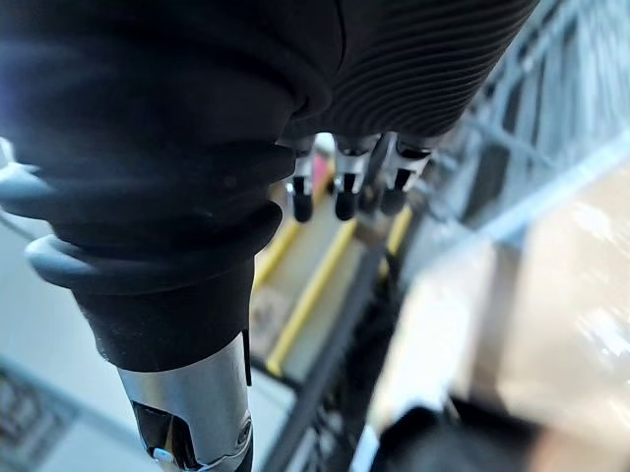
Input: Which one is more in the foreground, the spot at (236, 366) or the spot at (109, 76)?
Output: spot at (109, 76)
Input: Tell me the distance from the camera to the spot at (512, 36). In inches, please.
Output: 2.4
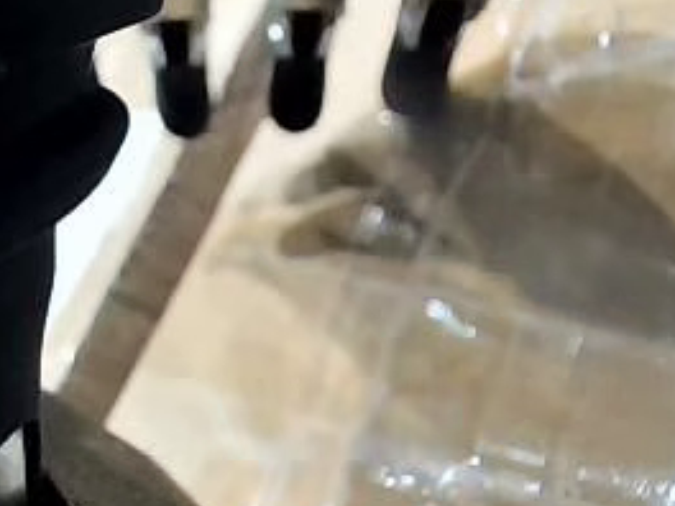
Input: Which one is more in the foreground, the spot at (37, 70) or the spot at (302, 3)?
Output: spot at (37, 70)
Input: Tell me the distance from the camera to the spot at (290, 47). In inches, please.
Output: 6.7
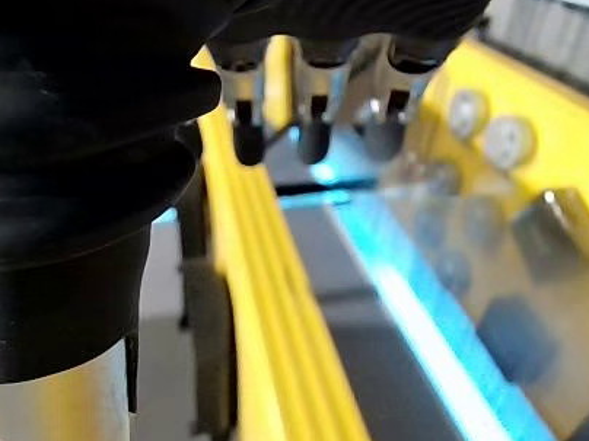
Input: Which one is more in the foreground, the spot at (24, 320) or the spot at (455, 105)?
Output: spot at (24, 320)
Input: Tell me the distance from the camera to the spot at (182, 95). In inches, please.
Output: 2.4
